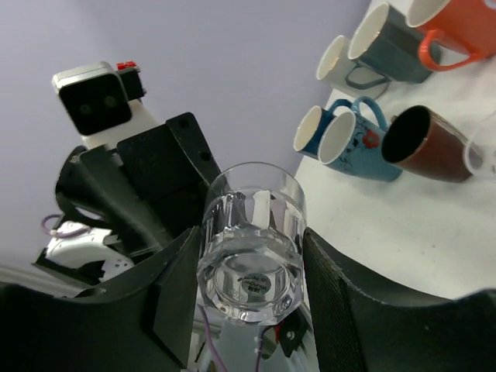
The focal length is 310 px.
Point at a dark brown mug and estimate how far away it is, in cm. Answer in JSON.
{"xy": [429, 147], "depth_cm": 29.0}
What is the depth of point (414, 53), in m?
0.418
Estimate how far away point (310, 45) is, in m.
0.780
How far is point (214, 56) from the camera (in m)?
0.740
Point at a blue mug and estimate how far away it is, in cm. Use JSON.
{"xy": [350, 145], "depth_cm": 38.9}
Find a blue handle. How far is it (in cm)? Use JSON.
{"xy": [362, 100], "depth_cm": 44.1}
